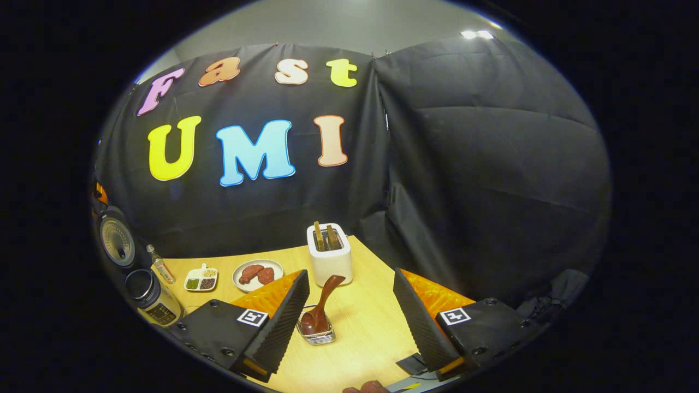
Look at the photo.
The surface at (474,188) appears at a camera distance of 25.0 in.
From the camera's viewpoint, the closer of the brown wooden spoon near (323,302) and the white toaster near (329,256) is the brown wooden spoon.
Measured from the camera, the closer of the surface at (289,137) and the surface at (375,226) is the surface at (289,137).
